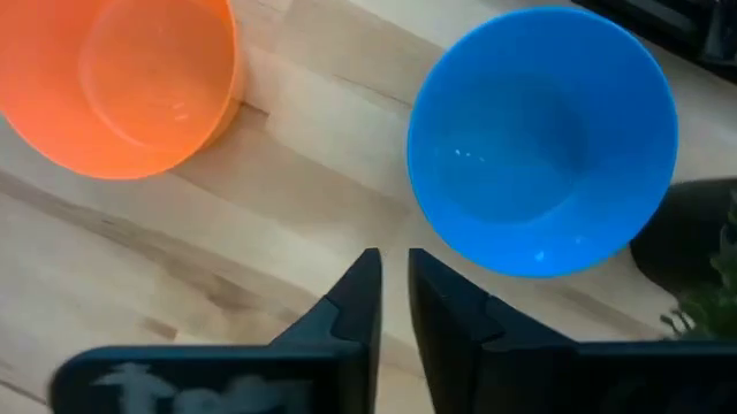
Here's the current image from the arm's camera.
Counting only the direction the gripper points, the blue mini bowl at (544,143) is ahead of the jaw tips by 11.4 cm.
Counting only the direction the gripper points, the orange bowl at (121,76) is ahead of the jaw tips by 13.0 cm.
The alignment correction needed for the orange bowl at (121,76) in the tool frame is 15.1 cm left and 5.0 cm up.
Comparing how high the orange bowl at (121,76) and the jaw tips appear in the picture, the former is higher.
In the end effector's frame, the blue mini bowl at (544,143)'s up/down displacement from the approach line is 1.4 cm up.
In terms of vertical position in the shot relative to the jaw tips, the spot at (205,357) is further down.
